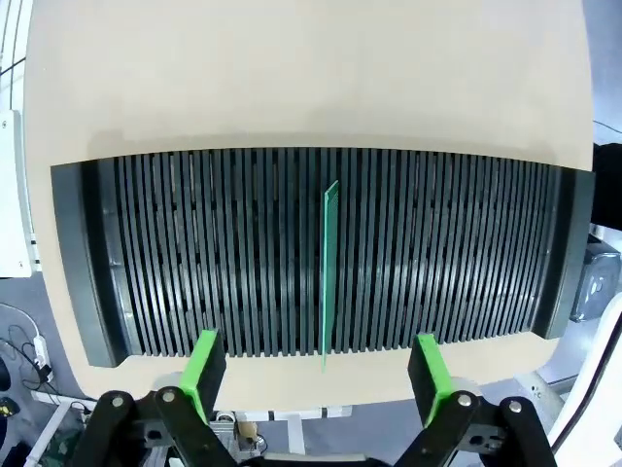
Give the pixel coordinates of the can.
I can't answer that: there isn't a can in the photo.
